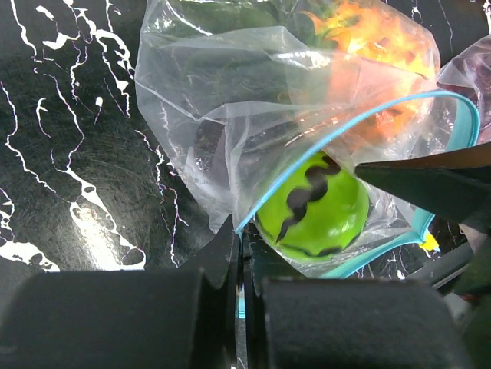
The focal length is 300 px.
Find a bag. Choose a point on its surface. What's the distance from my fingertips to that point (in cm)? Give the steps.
Where the fingertips would meet: pixel (242, 226), depth ≈ 14.9 cm
Bag: pixel (249, 88), depth ≈ 18.7 cm
Ahead = object depth − fingertip depth = 18.7 − 14.9 = 3.8 cm
Right of the fingertips ≈ 0.4 cm
Down from the fingertips ≈ -8.1 cm
Straight-line distance = √(ahead² + right² + down²) = √(3.8² + 0.4² + (-8.1)²) = 9.0 cm
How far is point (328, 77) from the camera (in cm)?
16.5
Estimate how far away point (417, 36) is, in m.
0.18
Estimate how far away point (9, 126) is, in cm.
20.5
